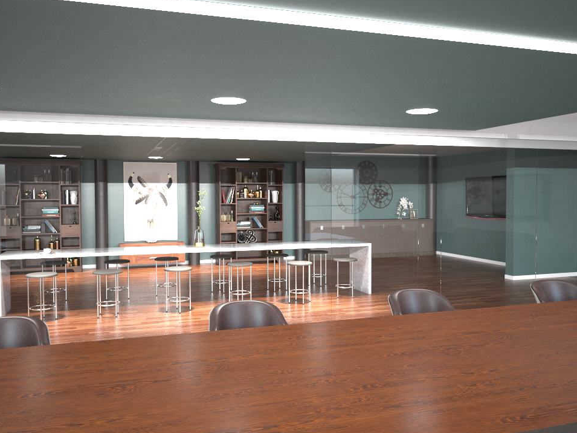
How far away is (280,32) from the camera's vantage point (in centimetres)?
222

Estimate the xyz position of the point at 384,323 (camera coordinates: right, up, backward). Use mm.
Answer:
(486, -543, -2716)

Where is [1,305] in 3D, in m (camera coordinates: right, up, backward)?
(-2.35, -0.73, -4.38)

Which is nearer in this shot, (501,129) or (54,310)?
(54,310)

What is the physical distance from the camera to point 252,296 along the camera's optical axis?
725 centimetres

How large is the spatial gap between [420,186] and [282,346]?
369 cm

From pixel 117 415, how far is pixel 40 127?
3.47 m

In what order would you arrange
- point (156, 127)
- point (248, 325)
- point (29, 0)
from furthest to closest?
point (156, 127) > point (248, 325) > point (29, 0)

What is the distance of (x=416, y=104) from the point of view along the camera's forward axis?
4022mm

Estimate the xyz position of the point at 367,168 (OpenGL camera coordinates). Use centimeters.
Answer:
(79, 48, -540)

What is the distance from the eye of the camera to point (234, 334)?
8.25 feet

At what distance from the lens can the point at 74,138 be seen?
452 cm

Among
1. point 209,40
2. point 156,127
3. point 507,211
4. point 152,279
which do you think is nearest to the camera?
point 209,40

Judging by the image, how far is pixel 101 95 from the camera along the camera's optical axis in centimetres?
361

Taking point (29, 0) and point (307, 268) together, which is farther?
point (307, 268)

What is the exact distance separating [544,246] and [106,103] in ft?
16.3

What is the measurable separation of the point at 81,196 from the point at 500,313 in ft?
11.2

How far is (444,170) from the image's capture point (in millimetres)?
5700

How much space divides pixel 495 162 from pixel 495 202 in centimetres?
44

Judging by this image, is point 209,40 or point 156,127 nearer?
point 209,40

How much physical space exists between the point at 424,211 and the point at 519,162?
134cm

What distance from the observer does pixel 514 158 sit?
5.99m

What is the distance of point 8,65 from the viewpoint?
9.02 feet
